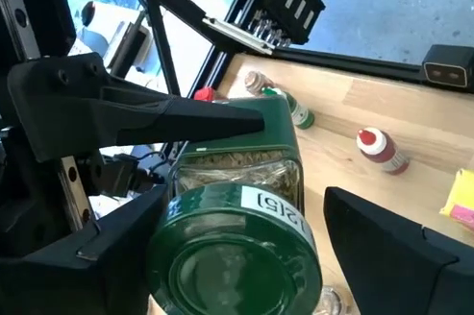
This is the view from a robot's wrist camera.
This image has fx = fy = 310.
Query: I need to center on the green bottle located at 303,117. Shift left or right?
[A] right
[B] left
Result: [A] right
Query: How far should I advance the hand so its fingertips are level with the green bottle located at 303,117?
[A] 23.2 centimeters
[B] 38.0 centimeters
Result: [B] 38.0 centimeters
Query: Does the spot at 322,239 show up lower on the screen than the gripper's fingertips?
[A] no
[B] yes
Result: [B] yes
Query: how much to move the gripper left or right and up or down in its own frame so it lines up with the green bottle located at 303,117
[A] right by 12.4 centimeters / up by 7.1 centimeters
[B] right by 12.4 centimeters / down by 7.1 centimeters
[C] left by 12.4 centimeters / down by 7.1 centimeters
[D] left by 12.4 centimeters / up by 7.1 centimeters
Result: [B] right by 12.4 centimeters / down by 7.1 centimeters
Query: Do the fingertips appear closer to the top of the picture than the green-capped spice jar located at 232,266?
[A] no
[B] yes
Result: [B] yes
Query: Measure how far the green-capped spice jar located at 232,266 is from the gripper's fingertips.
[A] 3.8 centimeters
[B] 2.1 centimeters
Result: [A] 3.8 centimeters
